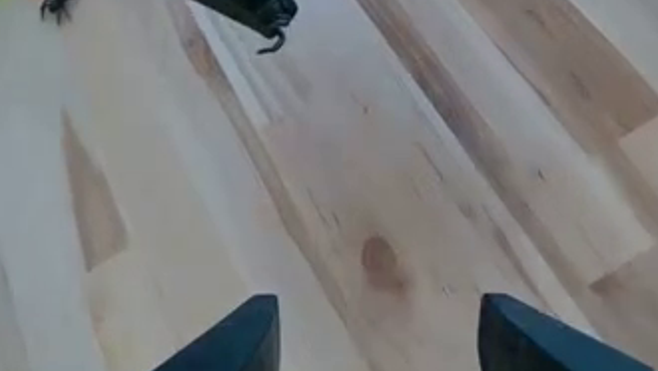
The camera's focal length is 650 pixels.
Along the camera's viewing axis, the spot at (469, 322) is 29.3 centimetres out.
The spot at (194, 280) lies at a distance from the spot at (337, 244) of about 8.2 centimetres.
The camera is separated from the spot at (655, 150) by 29.5 centimetres.
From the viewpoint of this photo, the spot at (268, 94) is 37.5 centimetres away.
